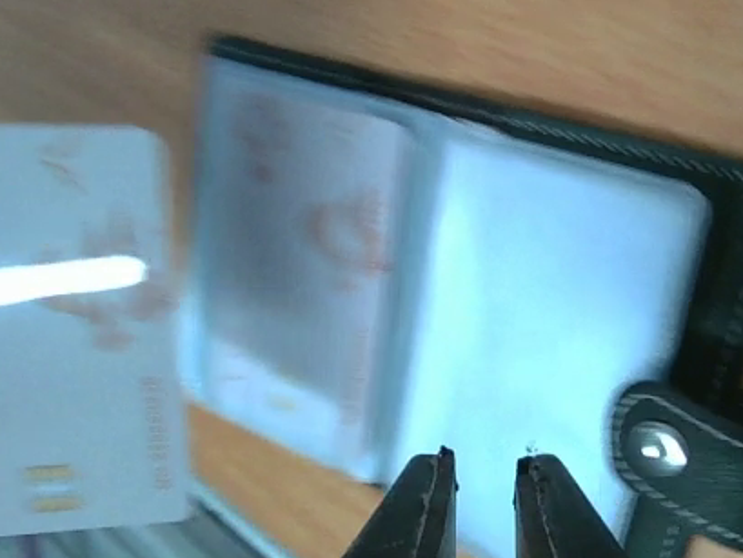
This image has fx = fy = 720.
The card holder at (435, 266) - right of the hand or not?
No.

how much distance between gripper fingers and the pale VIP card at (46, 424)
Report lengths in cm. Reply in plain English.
The gap from the gripper tips to the pale VIP card at (46, 424) is around 9.4 centimeters.

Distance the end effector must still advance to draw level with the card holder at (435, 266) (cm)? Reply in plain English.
Along the tool axis, the card holder at (435, 266) sits beyond the tool tip by 6.7 centimeters.

